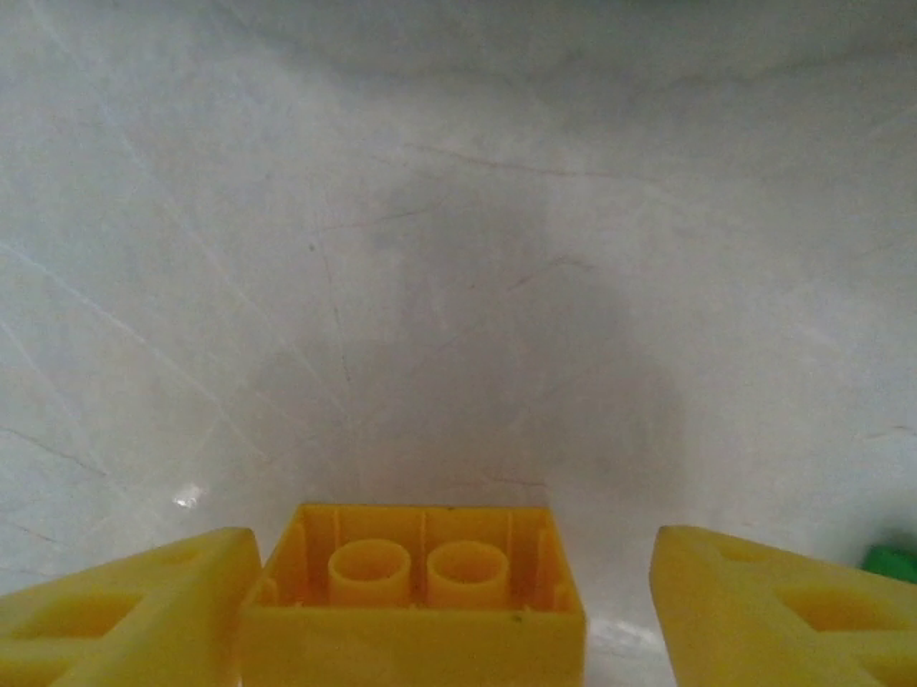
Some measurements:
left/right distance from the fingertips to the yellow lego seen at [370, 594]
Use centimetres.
left by 1.3

